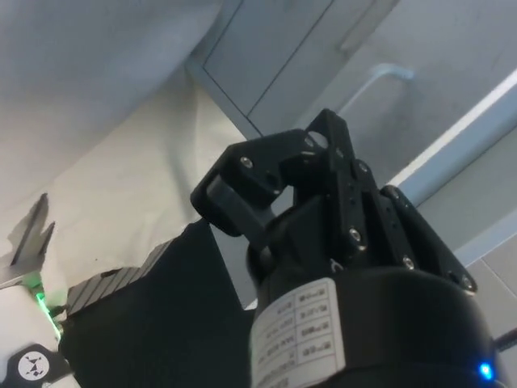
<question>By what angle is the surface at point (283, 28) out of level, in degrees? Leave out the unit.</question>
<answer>89</answer>
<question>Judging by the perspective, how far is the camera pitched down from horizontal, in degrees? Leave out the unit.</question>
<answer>13</answer>
